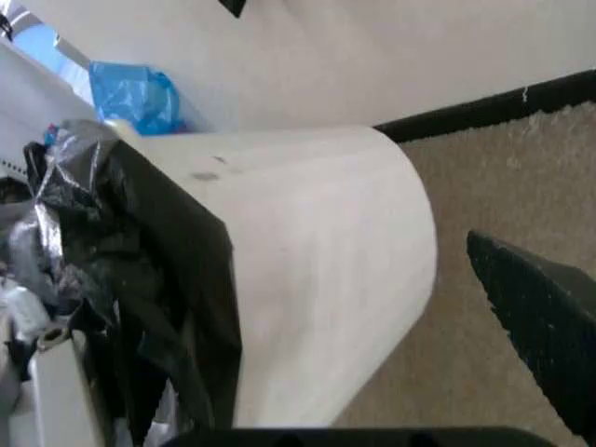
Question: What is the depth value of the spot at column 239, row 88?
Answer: about 65.9 cm

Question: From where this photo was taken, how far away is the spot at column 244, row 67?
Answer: about 60.2 cm

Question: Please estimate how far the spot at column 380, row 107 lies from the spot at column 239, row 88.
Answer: about 30.1 cm

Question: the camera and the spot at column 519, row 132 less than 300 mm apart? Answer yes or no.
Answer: no

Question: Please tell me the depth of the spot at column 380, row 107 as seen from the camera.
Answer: about 60.0 cm

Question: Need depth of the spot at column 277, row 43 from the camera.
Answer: about 53.3 cm

